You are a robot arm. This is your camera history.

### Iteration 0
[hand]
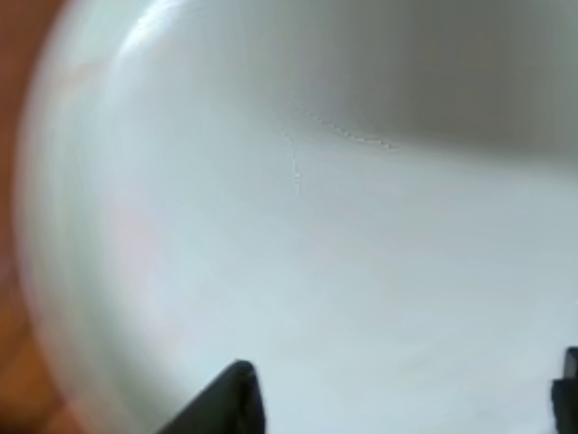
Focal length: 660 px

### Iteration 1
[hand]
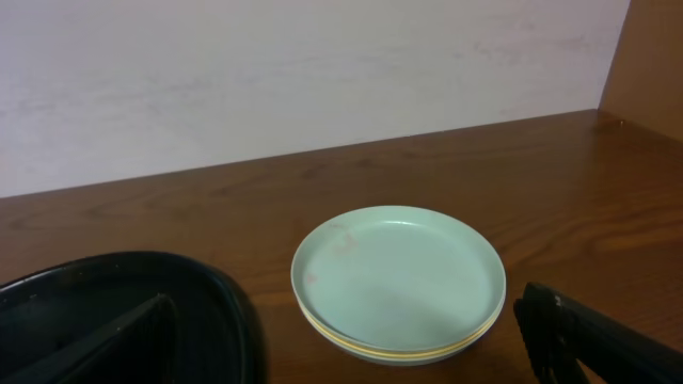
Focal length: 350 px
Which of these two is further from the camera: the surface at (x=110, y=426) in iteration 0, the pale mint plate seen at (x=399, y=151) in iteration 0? the surface at (x=110, y=426) in iteration 0
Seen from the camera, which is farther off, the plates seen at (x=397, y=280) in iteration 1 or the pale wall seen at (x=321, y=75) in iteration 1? the pale wall
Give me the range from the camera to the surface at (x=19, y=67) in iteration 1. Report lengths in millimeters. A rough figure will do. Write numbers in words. five hundred three millimetres
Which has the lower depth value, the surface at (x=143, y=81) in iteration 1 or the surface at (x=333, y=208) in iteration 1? the surface at (x=333, y=208) in iteration 1
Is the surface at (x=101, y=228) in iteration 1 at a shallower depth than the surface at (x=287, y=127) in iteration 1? yes
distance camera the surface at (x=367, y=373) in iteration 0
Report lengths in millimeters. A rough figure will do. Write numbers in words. one hundred eighty-one millimetres
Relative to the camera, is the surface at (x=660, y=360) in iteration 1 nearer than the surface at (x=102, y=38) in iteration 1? yes
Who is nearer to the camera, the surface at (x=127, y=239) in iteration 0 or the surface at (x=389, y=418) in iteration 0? the surface at (x=389, y=418) in iteration 0
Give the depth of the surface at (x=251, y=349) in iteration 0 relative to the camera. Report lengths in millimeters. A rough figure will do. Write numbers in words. one hundred ninety-six millimetres
